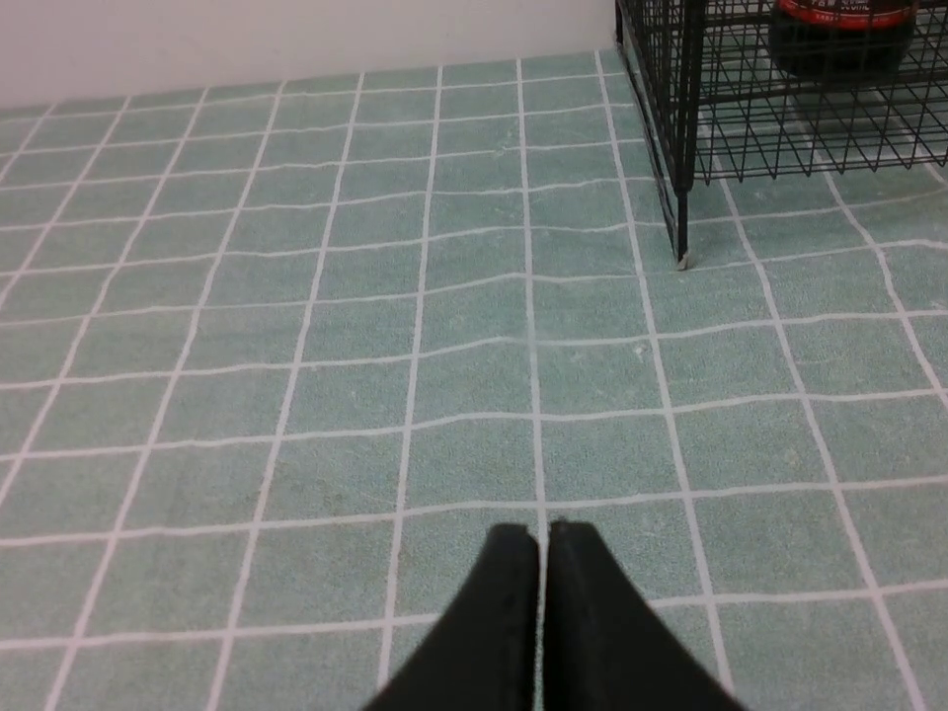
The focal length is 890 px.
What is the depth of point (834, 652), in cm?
25.3
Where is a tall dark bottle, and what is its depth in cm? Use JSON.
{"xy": [836, 38], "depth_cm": 40.5}
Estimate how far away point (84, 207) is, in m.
0.465
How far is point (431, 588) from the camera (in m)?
0.278
